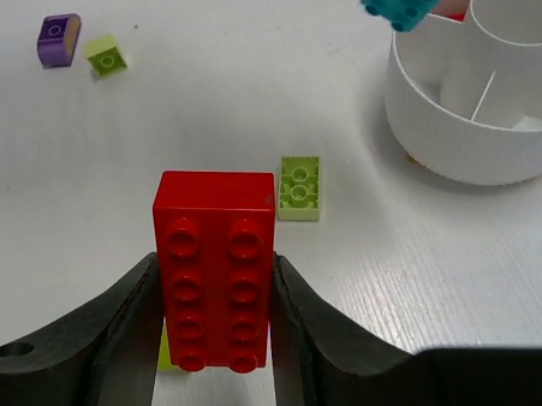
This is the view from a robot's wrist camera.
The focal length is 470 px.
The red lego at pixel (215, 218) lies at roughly 120 millimeters from the camera.
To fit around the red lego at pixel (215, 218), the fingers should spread 30 millimeters.
